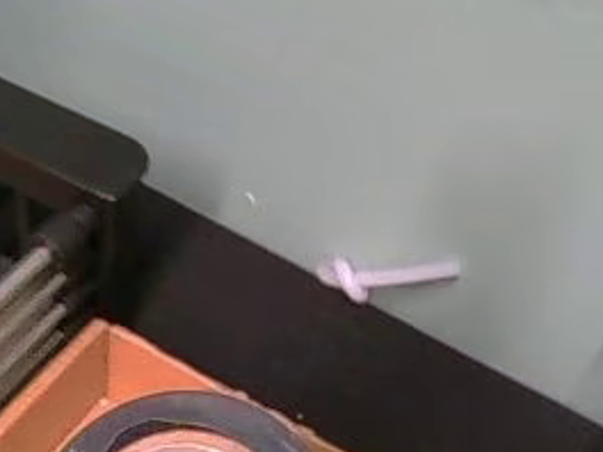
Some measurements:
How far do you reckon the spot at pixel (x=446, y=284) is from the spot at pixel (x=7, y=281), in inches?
7.3 inches
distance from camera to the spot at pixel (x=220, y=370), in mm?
358 millimetres
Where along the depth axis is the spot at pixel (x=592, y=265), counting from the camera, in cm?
33.8 centimetres
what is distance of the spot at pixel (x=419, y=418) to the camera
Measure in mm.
357 millimetres
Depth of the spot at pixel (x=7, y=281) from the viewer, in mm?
269 millimetres
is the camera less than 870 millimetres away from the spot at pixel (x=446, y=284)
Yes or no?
yes
